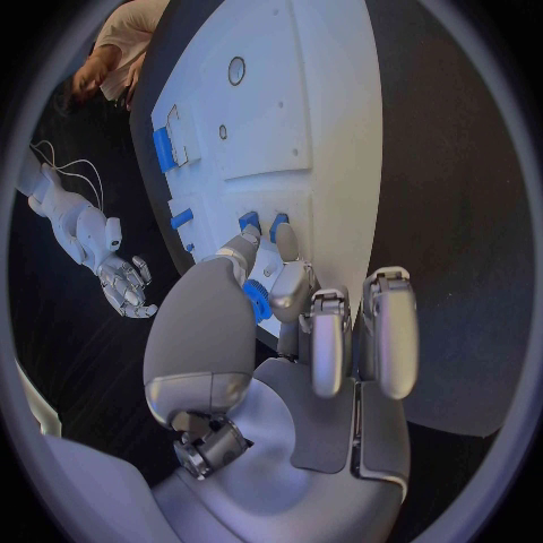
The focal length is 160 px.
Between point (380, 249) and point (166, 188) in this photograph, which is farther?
point (166, 188)

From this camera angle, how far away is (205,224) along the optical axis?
0.233 meters

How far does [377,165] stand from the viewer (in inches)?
3.27

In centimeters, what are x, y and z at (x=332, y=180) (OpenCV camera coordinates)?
(4.4, -5.5, 10.6)

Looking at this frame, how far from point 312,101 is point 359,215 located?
0.253ft

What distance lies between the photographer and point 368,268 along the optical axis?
121 millimetres

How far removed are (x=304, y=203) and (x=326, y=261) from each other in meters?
0.050

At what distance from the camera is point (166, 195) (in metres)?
0.307

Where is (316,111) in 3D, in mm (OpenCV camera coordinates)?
(30, -92, 86)

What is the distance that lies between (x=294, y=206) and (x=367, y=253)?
0.231ft

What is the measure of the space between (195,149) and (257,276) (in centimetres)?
16.7

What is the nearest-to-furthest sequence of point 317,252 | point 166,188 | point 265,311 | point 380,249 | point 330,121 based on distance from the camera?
point 330,121 < point 380,249 < point 317,252 < point 265,311 < point 166,188

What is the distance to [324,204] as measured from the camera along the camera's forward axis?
0.118 metres

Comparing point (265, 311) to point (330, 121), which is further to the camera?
point (265, 311)

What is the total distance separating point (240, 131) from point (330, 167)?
8.7 centimetres

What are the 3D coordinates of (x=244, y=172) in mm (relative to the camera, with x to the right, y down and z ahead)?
(-29, -78, 140)

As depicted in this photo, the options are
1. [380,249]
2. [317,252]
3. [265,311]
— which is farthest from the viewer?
[265,311]

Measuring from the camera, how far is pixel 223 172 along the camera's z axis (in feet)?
0.513

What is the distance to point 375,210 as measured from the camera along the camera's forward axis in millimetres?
98

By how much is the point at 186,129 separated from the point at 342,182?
19.3 centimetres

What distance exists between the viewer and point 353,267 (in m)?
0.129

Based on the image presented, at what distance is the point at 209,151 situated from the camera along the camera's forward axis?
16.0 centimetres

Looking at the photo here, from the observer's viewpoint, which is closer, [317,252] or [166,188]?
[317,252]
